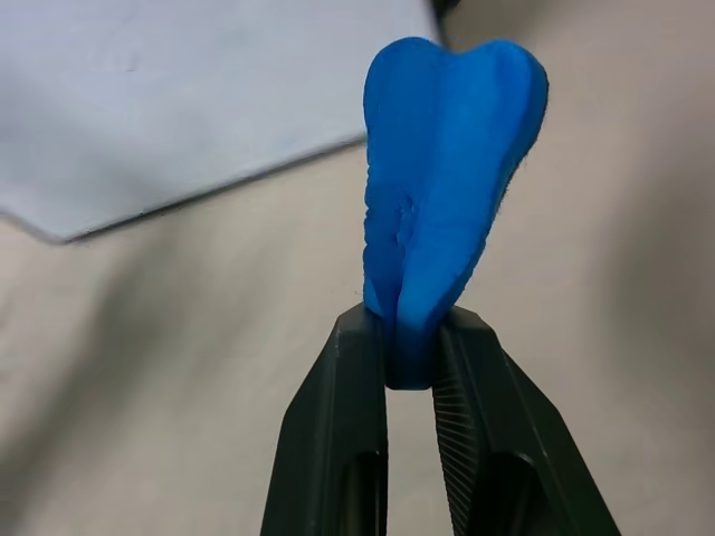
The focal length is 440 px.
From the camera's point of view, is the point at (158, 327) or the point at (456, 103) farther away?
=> the point at (158, 327)
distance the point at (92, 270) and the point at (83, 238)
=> ~1.2 inches
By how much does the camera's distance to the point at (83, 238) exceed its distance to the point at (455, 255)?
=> ~9.0 inches
